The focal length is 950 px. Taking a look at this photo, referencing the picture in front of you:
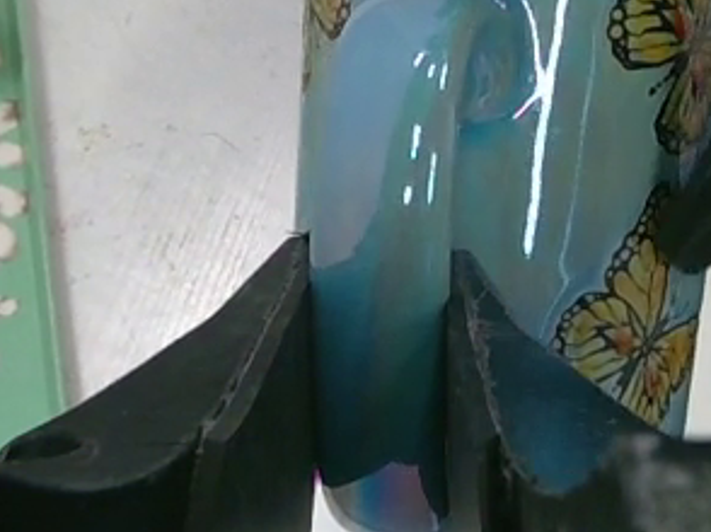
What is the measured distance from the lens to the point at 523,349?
0.335 ft

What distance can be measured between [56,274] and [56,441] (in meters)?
0.396

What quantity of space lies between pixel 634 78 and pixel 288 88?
0.325 m

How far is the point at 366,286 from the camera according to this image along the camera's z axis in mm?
126

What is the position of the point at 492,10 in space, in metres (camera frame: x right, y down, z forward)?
(0.021, -0.039, 0.142)

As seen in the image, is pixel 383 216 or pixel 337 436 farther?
pixel 383 216

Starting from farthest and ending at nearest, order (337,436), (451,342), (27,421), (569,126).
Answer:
(27,421) → (569,126) → (451,342) → (337,436)

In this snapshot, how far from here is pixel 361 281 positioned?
0.414 feet

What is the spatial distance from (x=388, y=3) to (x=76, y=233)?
0.355 meters

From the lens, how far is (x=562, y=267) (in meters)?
0.157

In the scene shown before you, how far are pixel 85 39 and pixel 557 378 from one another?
418 mm

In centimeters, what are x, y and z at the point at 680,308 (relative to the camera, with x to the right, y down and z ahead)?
(5.9, 0.8, 17.2)

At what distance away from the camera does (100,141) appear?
46.2cm

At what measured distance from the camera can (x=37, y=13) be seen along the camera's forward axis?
1.519ft

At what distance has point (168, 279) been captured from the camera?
1.510ft

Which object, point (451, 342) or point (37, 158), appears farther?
point (37, 158)

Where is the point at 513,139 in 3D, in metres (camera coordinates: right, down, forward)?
(0.025, -0.020, 0.150)

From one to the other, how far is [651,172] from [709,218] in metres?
0.013

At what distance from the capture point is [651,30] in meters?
0.152

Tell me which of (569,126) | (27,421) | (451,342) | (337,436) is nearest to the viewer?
(337,436)

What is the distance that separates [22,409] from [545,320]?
0.352m

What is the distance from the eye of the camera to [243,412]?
86 millimetres

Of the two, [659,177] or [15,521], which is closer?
[15,521]
